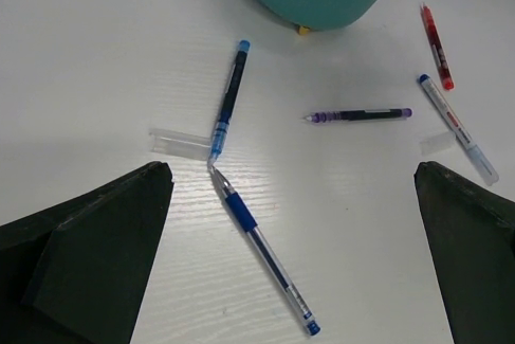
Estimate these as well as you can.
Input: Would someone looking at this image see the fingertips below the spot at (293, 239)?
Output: No.
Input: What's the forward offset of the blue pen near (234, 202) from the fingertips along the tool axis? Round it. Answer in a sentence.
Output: Counting only the direction the gripper points, the blue pen near (234, 202) is ahead of the jaw tips by 6 centimeters.
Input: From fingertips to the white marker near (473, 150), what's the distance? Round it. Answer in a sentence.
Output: The white marker near (473, 150) lies roughly 33 centimeters from the fingertips.
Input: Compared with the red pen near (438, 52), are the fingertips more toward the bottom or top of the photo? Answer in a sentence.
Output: The fingertips are closer to the bottom edge than the red pen near (438, 52).
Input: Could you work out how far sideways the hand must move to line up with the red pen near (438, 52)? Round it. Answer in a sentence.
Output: The off-center distance of the red pen near (438, 52) from the gripper centerline is 16 centimeters right.
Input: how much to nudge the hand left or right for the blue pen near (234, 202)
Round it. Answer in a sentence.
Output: Lining my fingers up with the blue pen near (234, 202) takes a sideways move of 5 centimeters left.
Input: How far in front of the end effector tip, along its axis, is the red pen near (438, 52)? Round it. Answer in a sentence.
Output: The forward offset of the red pen near (438, 52) from the gripper's fingertips along the gripper's pointing direction is 28 centimeters.
